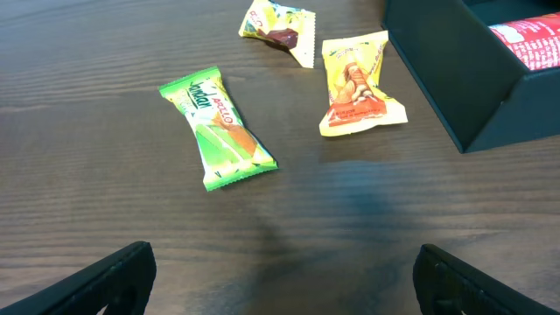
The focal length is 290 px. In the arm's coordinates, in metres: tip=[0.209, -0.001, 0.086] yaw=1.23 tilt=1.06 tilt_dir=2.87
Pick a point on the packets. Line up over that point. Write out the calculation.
Packets: at (219, 129)
Going straight down, the gripper lands at: (298, 302)
Error right in the image ≈ -0.057 m
Error up in the image ≈ 0.119 m
Image right, in the arm's axes = (cos(yaw), sin(yaw)) = (cos(1.23), sin(1.23)) = (0.334, 0.942)
Image up, in the arm's axes = (-sin(yaw), cos(yaw)) = (-0.942, 0.334)
Move = error right · image right + error up · image up = -0.057 · (0.334, 0.942) + 0.119 · (-0.942, 0.334) = (-0.131, -0.014) m
Goal = tip + move = (0.209, -0.001) + (-0.131, -0.014) = (0.078, -0.015) m
Distance to move = √((-0.131)² + (-0.014)²) = 0.132 m
Lined up before moving (within 0.02 m)? 0.132 ≥ 0.02, so no
